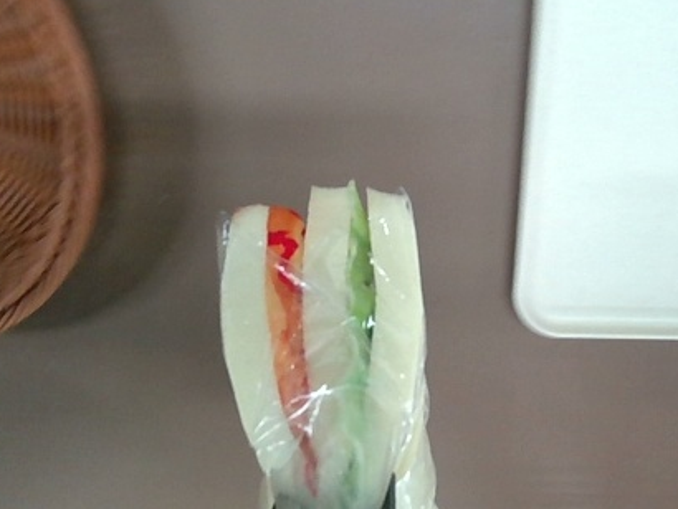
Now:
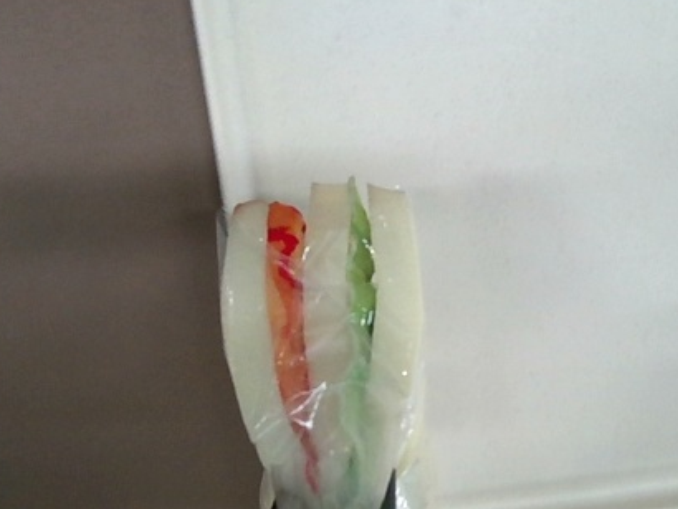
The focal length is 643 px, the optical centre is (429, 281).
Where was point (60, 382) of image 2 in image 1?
hidden
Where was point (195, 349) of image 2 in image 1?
[483, 185]
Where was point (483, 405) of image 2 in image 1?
[658, 249]
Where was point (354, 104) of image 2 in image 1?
[620, 37]
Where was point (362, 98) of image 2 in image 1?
[626, 33]
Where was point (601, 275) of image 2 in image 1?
out of view
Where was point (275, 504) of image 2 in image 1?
on the gripper
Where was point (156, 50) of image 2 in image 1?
out of view
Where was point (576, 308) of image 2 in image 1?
out of view
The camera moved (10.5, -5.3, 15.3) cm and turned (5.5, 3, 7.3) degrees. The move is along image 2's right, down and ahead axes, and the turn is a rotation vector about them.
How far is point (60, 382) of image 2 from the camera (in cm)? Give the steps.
In image 1: hidden, so can't triangulate
Depth by eye ≈ 26.6 cm
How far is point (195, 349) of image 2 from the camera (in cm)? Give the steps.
In image 1: (483, 185)
Lens distortion: small
With the camera's turn undone = (483, 185) rotated by (-5.5, -3, -7.3) degrees = (440, 244)
Parallax in x = 440 − 195 = 245 px
Pixels from centre = 440 − 429 = 11 px
Depth = (focal length × move right − pixels from centre × move ahead) / parallax = (643 × 10.5 − 11 × 15.3) / 245 = (6751.5 − 168.3) / 245 = 6583.2 / 245 = 26.9 cm
